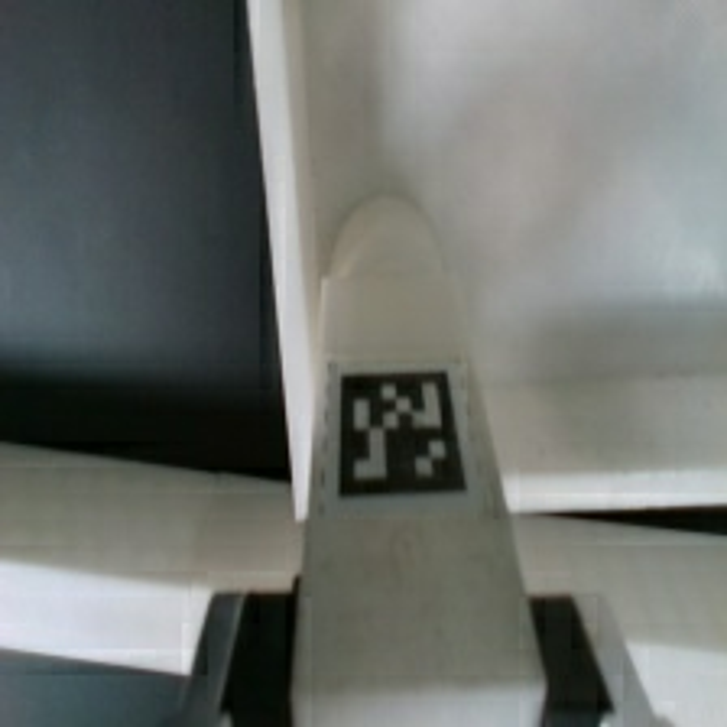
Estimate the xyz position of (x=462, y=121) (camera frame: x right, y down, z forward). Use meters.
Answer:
(0.024, -0.035, 0.133)

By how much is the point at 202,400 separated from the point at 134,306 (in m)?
0.025

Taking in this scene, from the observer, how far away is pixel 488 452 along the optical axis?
8.2 centimetres

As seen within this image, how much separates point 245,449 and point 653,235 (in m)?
0.125

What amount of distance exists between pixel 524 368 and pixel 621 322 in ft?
0.092

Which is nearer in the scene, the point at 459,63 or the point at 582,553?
the point at 459,63

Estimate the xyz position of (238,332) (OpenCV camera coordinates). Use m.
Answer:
(-0.039, -0.004, 0.154)

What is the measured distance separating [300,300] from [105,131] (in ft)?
0.207

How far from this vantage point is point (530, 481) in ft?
0.437

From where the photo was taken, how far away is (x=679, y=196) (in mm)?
138

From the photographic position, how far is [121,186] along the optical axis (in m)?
0.142

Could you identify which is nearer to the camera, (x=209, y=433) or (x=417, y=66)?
(x=417, y=66)

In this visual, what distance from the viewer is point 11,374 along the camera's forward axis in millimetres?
159

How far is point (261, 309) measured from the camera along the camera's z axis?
0.496ft

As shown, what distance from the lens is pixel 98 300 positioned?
0.497 feet

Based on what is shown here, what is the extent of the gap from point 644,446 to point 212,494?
12.3 centimetres

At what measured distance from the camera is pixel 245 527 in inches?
6.00

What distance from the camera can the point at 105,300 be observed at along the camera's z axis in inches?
5.97

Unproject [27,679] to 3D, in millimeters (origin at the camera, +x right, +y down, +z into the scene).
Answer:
(-130, 69, 195)

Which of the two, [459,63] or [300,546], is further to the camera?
[300,546]

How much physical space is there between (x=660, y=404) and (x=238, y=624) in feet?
0.398
